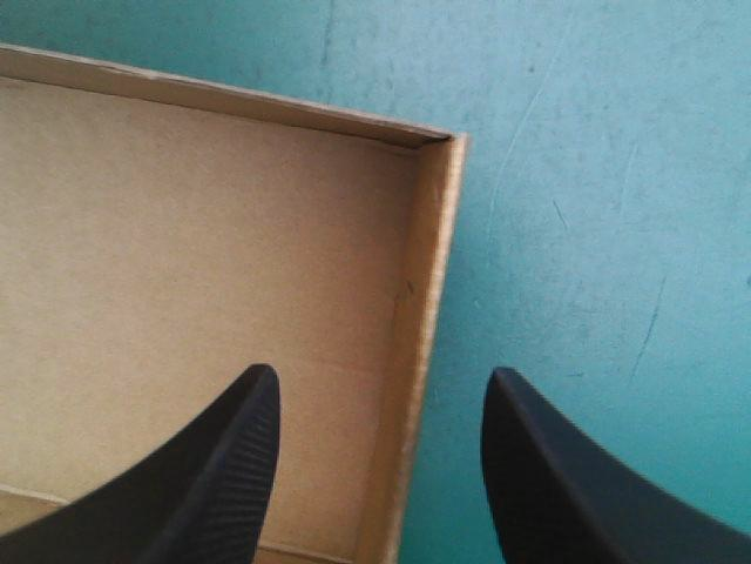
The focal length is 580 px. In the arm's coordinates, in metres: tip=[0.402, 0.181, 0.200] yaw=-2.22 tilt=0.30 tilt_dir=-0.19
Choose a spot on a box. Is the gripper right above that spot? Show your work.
Box: pixel (202, 229)
Going straight down, the gripper lands at: (406, 330)
Offset right in the image ≈ -0.088 m
Offset up in the image ≈ 0.030 m
Image right, in the arm's axes = (cos(yaw), sin(yaw)) = (cos(-2.22), sin(-2.22)) = (-0.605, -0.797)
Image up, in the arm's axes = (-sin(yaw), cos(yaw)) = (0.797, -0.605)
Move = offset right * image right + offset up * image up = -0.088 * (-0.605, -0.797) + 0.030 * (0.797, -0.605) = (0.077, 0.052) m
Goal = tip + move = (0.402, 0.181) + (0.077, 0.052) = (0.479, 0.233) m
Length of the move = sqrt(0.077^2 + 0.052^2) = 0.093 m
Lined up (within 0.02 m)? 0.093 >= 0.02, so no
